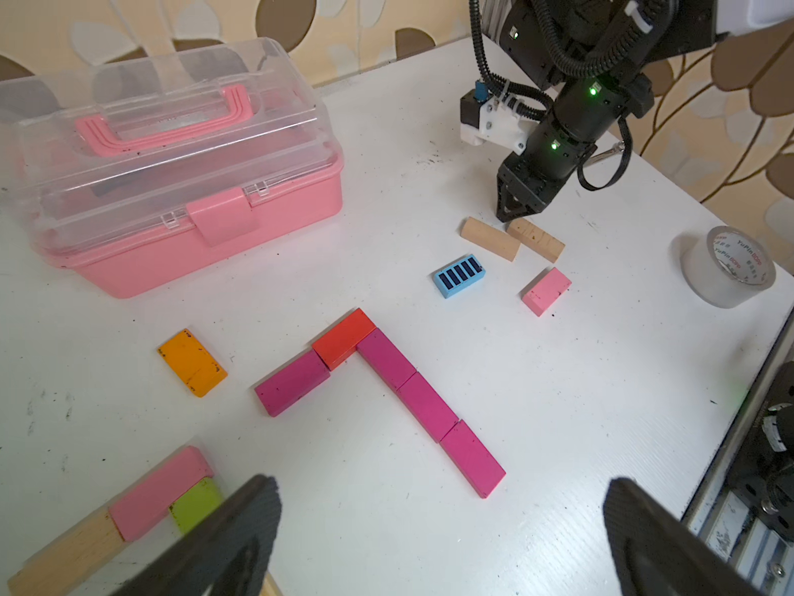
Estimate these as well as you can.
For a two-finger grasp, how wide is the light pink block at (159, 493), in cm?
3.0 cm

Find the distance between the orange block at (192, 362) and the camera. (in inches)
12.0 in

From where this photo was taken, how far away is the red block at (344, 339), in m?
0.335 m

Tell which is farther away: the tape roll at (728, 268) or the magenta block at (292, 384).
the tape roll

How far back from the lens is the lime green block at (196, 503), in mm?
258 mm

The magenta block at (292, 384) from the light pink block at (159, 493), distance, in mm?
115 mm

